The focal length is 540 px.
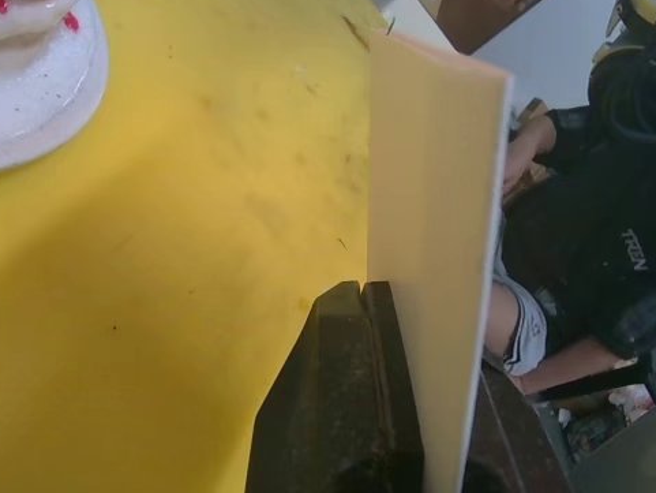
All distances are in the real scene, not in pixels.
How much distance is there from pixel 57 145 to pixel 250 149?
0.077 meters

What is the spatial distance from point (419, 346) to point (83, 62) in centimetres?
12.6

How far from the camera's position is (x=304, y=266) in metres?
0.183

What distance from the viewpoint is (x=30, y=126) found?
0.123 meters

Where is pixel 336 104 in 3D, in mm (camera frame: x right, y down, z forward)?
(4, -69, 261)

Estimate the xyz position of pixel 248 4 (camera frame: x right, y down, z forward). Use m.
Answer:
(-0.036, -0.110, 0.245)

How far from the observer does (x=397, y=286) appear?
0.070m

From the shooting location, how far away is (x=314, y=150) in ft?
0.737

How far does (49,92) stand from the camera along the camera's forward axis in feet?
0.427

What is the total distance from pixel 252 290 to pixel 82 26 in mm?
86

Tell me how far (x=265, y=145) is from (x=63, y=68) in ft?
0.260

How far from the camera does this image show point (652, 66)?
27.2 cm

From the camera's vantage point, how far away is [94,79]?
0.470ft

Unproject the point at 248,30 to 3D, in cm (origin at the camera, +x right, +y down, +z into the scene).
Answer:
(-3.4, -9.3, 23.3)

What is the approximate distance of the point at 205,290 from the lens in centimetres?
14.5

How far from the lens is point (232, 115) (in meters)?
0.195
